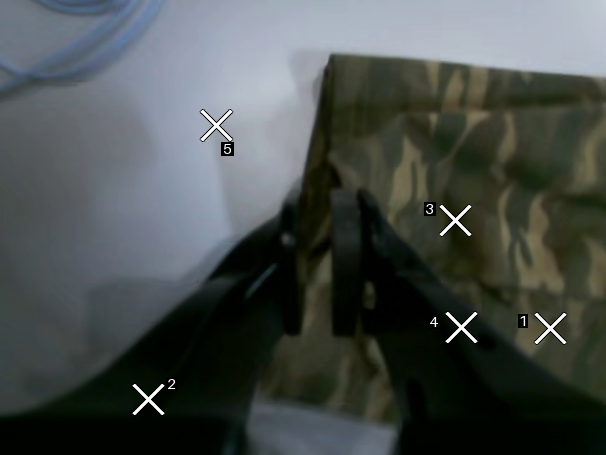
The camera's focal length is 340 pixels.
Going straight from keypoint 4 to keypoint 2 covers 0.053 m.
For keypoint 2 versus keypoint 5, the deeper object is keypoint 5.
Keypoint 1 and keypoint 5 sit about 0.222 m from each other.
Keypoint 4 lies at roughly 0.062 m from the camera.
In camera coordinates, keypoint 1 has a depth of 0.180 m.
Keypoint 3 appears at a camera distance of 0.186 m.
